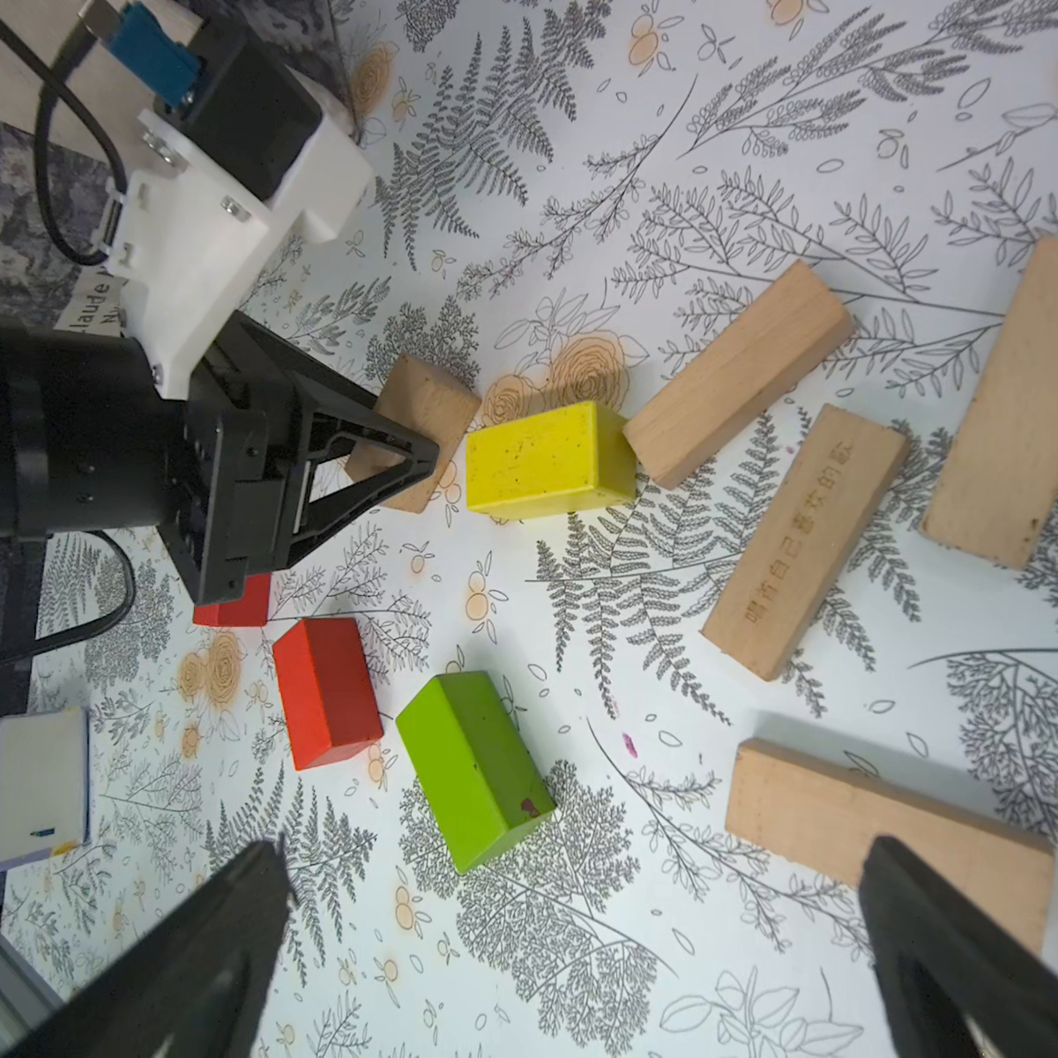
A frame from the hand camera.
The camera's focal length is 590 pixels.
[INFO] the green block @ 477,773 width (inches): 1.6
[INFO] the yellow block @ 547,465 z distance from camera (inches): 8.3
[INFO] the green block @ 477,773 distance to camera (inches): 8.4
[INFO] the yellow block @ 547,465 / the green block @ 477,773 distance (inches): 4.2
